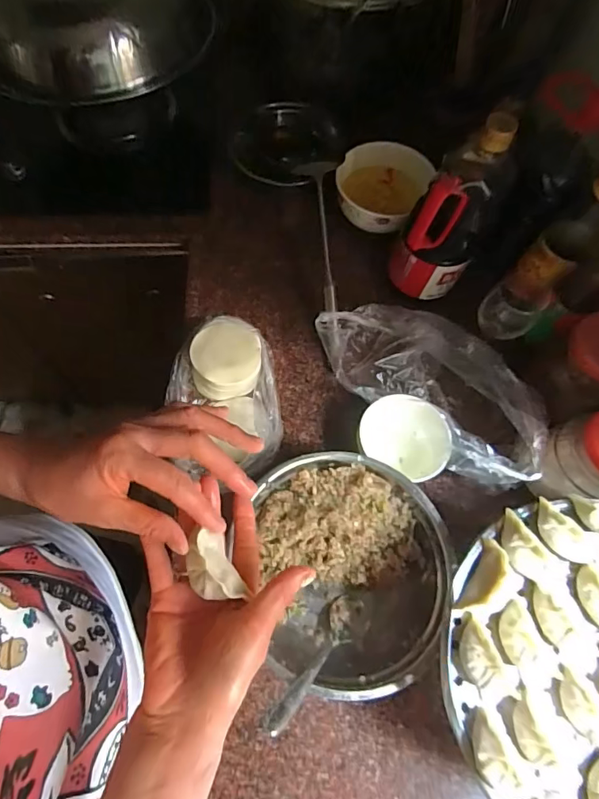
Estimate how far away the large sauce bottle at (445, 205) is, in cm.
57.1
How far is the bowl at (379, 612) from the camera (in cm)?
52.5
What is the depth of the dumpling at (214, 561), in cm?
32.9
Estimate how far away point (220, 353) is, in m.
0.592
